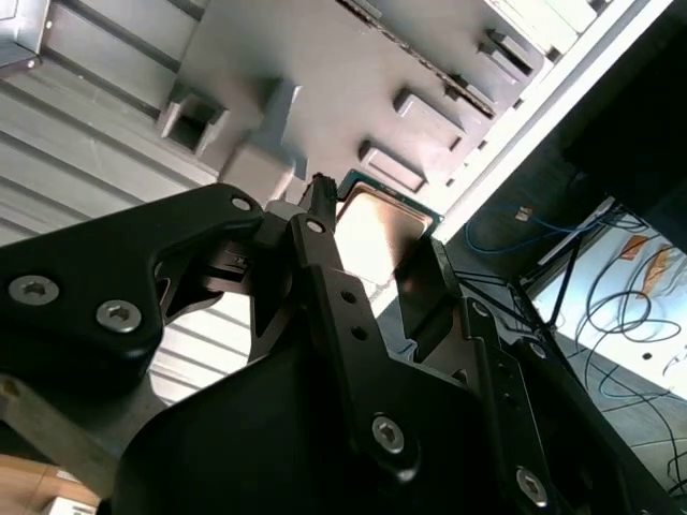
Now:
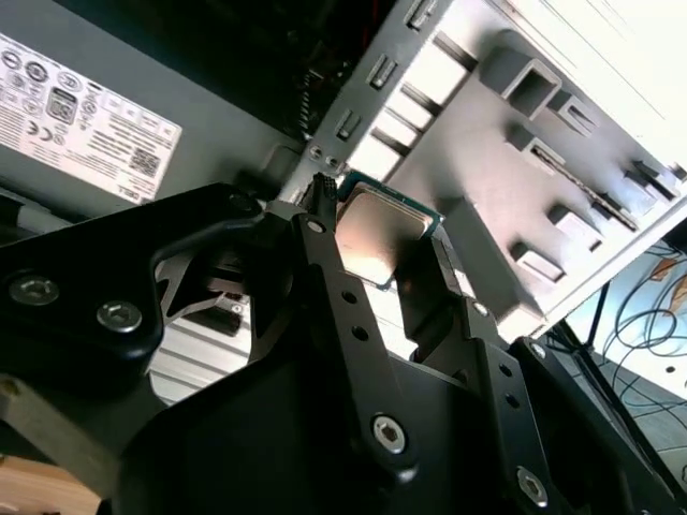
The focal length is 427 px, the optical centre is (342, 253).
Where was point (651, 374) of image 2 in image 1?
[627, 362]
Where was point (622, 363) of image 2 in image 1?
[595, 348]
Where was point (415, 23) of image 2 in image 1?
out of view
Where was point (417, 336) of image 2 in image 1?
on the gripper
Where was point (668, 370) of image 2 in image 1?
[644, 357]
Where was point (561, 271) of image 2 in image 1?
[422, 179]
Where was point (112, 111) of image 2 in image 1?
out of view
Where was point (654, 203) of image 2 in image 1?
[521, 88]
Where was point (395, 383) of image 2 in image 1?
on the gripper
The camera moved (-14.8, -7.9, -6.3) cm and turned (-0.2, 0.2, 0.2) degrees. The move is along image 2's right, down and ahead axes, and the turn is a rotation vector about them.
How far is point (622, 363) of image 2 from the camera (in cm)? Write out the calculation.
Match in image 1: (595, 348)
Lens distortion: small
Without the rotation = (595, 348) rotated by (0.2, -0.2, -0.2) degrees = (593, 345)
Shift in x = 593 − 622 = -29 px
Pixels from centre = 593 − 342 = 251 px
Depth = (focal length × move right − pixels from centre × move ahead) / shift = (427 × (-14.8) − 251 × (-6.3)) / (-29) = (-6319.6 − (-1581.3)) / (-29) = -4738.3 / (-29) = 163.4 cm
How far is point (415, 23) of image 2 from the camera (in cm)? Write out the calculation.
Match in image 1: out of view, so can't triangulate
Estimated depth ≈ 13.8 cm
